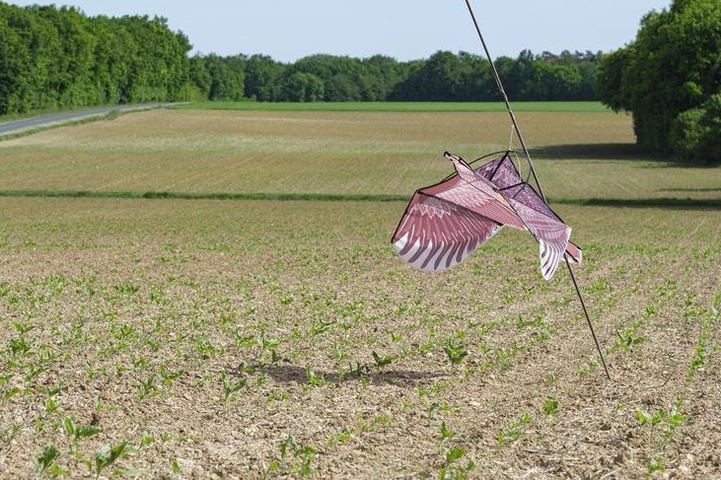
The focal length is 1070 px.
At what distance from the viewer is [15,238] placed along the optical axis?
26.1 meters

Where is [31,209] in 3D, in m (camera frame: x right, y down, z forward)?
(-10.75, -1.00, 34.97)

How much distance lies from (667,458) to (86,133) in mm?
72115

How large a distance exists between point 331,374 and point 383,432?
221 centimetres

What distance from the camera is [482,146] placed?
7336cm

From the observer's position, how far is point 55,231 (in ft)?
92.2

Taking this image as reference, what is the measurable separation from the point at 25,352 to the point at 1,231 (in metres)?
17.7

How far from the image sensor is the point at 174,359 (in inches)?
447

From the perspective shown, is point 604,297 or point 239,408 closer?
point 239,408

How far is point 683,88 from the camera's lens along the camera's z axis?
216ft

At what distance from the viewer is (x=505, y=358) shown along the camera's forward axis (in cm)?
1193

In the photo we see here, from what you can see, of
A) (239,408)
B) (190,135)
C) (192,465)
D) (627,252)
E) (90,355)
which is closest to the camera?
(192,465)

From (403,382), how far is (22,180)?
124ft

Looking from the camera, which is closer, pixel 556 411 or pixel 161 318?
pixel 556 411

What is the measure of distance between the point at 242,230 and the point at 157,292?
41.2 ft

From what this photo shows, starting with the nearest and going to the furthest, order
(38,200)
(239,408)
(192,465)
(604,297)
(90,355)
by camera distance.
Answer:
(192,465) < (239,408) < (90,355) < (604,297) < (38,200)

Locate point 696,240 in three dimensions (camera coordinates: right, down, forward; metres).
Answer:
(8.60, 0.00, 27.35)

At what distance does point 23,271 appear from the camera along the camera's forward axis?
19047mm

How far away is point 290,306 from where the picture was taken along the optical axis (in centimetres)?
1534

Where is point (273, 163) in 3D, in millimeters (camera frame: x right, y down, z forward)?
(-4704, -4169, 58019)

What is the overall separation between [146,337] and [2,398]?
325cm

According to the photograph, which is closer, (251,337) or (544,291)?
(251,337)

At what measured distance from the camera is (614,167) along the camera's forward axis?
193 feet
